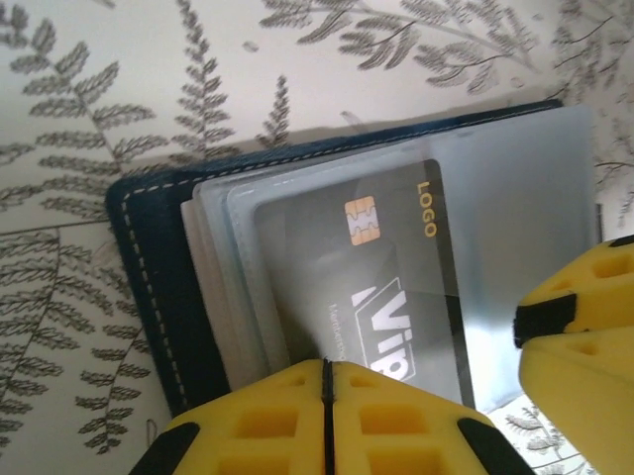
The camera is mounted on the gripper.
Pick the nearer of the surface at (6, 229) and the surface at (320, 318). the surface at (6, 229)
depth from camera for the surface at (317, 182) around 9 centimeters
What's the range from the camera to the surface at (521, 110)? around 14 centimeters
